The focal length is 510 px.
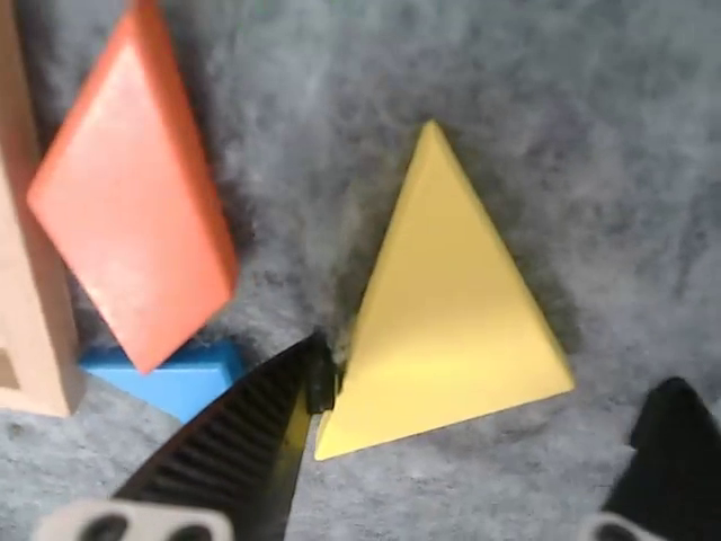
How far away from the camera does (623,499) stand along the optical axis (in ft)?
0.25

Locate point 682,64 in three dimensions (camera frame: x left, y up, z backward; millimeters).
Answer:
(-44, 27, -68)

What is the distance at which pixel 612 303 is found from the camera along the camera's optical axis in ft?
0.34

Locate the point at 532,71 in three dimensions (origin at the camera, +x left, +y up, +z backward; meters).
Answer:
(-0.024, 0.026, -0.070)

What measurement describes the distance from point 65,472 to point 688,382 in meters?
0.19

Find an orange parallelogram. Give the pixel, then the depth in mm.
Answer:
(130, 237), 83 mm

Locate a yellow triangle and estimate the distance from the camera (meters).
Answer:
[445, 306], 0.096 meters

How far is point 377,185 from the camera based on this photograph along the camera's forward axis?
8.5cm

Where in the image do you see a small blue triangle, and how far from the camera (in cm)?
(170, 378), 11.6 cm

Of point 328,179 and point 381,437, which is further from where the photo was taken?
point 381,437

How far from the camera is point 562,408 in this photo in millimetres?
130

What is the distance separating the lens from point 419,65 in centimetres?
7.0

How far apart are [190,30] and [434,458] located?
0.13m

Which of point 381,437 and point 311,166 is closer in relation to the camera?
point 311,166

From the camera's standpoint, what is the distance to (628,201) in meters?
0.09

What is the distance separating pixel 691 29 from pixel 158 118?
7.0 centimetres

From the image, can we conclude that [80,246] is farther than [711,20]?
Yes

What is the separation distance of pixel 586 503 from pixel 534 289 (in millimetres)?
110

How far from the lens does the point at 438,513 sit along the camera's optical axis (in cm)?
18.2

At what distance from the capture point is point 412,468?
6.25 inches
